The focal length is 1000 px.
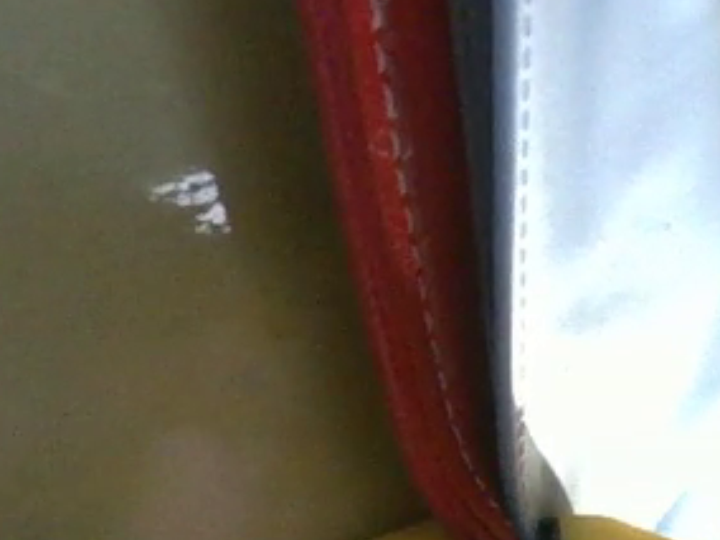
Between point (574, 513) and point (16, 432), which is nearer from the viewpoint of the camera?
point (16, 432)

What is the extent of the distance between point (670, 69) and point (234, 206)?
0.034m

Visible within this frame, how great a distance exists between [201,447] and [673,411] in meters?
0.046

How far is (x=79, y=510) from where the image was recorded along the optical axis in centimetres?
6.9

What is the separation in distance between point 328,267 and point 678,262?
31 mm

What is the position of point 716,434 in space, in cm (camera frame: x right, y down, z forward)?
(3.7, 1.7, 10.1)

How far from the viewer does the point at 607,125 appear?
0.072 metres

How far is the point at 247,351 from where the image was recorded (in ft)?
0.240

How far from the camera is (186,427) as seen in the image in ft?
0.237

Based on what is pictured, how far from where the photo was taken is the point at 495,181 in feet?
0.232

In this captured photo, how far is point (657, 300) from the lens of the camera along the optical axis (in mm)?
85

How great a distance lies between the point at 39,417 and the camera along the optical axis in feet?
0.214

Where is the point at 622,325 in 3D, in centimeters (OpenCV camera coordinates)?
(2.2, 0.5, 8.3)

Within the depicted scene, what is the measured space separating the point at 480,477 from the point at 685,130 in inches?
1.31

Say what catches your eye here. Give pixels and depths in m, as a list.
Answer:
- pale sleeves (713,92): 0.078 m

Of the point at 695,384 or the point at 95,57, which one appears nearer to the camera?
the point at 95,57

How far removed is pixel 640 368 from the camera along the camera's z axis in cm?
8.7
